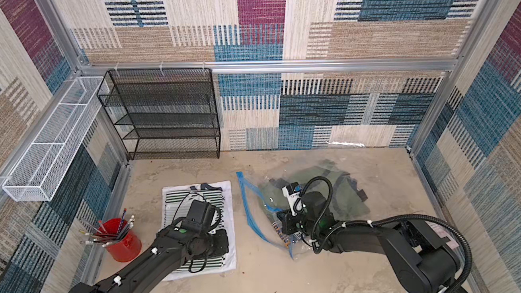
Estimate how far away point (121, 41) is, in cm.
90.0
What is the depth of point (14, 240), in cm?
70.5
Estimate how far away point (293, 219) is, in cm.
87.7
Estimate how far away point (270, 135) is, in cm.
121.3
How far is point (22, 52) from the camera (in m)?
0.73
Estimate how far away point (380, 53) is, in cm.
95.4
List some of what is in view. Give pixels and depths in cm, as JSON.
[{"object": "pens in red cup", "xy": [104, 237], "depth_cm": 88.5}, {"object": "black mesh shelf rack", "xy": [155, 113], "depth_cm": 112.2}]
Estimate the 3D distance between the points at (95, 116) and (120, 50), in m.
0.22
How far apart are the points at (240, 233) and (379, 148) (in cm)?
69.4
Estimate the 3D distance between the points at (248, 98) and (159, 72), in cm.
31.1
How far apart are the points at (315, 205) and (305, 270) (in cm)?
26.2
